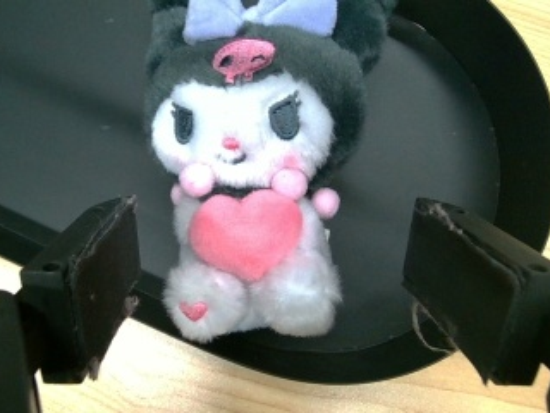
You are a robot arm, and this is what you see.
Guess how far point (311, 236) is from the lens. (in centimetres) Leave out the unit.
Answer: 10
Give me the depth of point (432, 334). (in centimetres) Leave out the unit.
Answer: 14
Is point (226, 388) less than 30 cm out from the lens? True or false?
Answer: true
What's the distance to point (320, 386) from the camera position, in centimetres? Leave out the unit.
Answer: 15
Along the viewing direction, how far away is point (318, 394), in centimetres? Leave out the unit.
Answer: 15
